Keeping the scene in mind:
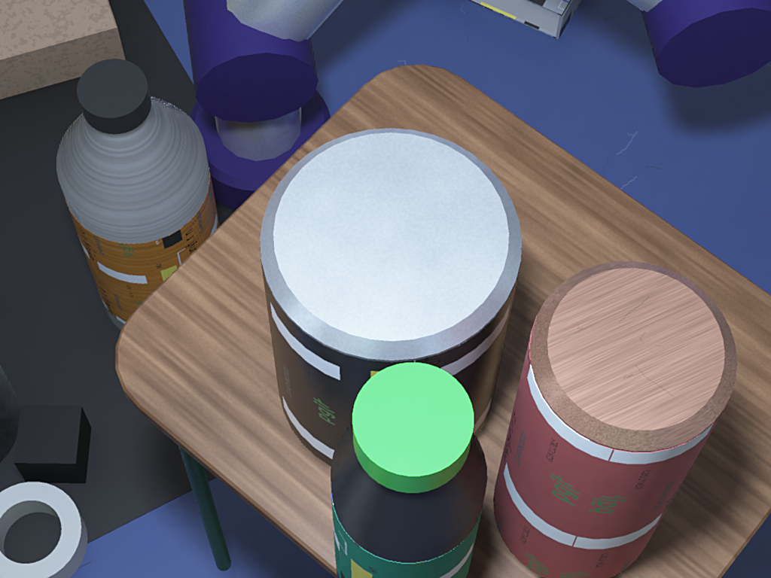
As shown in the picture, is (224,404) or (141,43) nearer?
(224,404)

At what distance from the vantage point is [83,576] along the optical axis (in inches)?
29.83

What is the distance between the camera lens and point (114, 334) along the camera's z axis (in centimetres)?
81.4

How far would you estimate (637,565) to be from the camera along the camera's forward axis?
0.502 meters

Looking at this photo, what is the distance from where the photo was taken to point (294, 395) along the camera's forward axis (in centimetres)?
47.8

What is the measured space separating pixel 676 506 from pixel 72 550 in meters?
0.345

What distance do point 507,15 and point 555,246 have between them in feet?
1.257

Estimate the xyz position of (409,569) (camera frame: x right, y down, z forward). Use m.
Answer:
(0.007, 0.078, 0.425)

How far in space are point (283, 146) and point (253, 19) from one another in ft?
0.362

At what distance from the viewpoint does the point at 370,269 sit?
1.393 ft

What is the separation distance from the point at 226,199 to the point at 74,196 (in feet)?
0.498

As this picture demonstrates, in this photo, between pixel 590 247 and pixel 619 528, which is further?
pixel 590 247

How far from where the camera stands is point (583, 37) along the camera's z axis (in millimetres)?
902

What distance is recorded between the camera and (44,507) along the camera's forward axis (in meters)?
0.763

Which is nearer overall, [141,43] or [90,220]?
[90,220]

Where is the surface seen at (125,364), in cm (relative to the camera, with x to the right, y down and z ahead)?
(-9.0, 2.6, 53.1)

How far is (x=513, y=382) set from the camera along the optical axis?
52.9cm
